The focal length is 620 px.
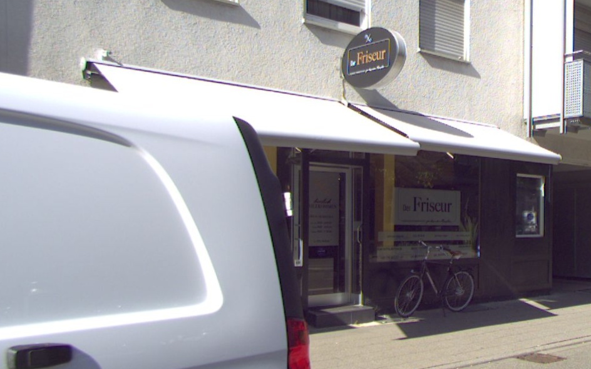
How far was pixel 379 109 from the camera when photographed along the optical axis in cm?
929

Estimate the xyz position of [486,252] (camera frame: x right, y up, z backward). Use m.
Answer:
(3.51, -1.19, -10.92)

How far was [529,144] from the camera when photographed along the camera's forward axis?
9.66m

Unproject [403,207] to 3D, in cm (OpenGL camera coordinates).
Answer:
(178, -35, -990)

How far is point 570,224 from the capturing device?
15.2 m

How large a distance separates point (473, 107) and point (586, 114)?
6.85ft

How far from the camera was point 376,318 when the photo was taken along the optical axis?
30.0ft

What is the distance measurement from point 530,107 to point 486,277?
10.7 ft

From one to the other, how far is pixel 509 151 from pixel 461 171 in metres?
1.92

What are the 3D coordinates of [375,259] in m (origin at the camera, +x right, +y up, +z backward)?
(1.28, -1.12, -9.56)

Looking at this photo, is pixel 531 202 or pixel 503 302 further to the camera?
pixel 531 202

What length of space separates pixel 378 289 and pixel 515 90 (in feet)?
15.9

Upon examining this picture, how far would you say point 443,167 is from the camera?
11.9 meters

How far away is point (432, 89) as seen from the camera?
408 inches

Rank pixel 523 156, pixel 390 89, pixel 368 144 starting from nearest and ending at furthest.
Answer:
pixel 368 144, pixel 523 156, pixel 390 89

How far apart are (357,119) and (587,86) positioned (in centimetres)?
505

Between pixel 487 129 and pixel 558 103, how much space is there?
193 cm

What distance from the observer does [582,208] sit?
48.7 feet

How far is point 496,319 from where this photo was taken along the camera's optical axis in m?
9.21

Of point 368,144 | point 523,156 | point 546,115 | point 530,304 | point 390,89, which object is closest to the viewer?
point 368,144

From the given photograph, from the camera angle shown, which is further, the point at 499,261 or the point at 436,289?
the point at 499,261

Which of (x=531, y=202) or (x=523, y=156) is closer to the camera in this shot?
(x=523, y=156)

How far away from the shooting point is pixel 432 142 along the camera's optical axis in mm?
8275
